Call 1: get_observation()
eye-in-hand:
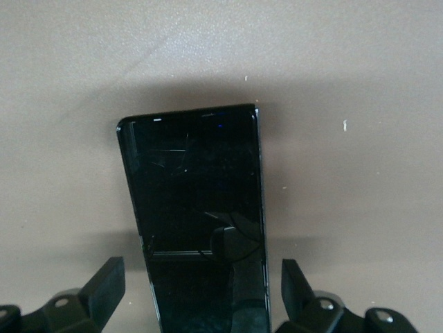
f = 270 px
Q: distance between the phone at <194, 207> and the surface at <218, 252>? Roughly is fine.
Approx. 0.03 metres

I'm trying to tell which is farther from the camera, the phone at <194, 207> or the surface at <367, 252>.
The surface at <367, 252>

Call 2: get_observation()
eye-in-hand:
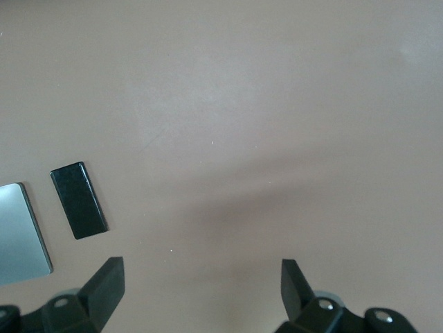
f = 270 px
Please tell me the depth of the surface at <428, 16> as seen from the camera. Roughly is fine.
Approx. 0.52 metres

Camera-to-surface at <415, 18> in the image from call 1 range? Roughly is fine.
Approx. 0.13 metres

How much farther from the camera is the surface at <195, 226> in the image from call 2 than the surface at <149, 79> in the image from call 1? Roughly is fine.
0.45 metres

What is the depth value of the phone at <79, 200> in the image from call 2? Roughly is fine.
Approx. 0.57 metres

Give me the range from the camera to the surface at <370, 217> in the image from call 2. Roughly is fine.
Approx. 0.57 metres

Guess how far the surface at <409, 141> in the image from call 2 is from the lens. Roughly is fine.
Approx. 0.55 metres

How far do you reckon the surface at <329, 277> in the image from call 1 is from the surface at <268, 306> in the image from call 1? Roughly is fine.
Approx. 0.04 metres

